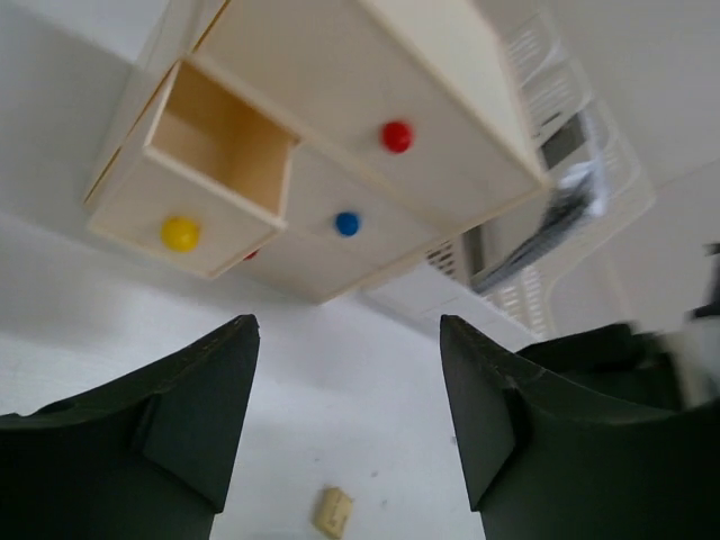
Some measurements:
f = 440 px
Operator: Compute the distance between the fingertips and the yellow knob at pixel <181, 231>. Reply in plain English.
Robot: Right now, the yellow knob at pixel <181, 231> is 11.5 centimetres from the gripper tips.
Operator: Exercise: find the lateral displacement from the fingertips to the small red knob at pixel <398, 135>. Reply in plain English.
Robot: To be in line with the small red knob at pixel <398, 135>, the fingertips should slide 2.7 centimetres right.
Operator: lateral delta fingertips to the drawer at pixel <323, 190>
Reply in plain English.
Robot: Compared with the fingertips, the drawer at pixel <323, 190> sits off to the side by 2.1 centimetres left.
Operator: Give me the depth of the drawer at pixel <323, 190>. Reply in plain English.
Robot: The drawer at pixel <323, 190> is at a depth of 30.3 centimetres.
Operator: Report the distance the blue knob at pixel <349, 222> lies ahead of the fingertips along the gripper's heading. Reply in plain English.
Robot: Along the tool axis, the blue knob at pixel <349, 222> sits beyond the tool tip by 15.2 centimetres.
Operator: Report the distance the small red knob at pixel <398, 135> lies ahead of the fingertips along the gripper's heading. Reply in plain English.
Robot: The small red knob at pixel <398, 135> lies ahead of the gripper tips, along the gripper axis, by 14.0 centimetres.
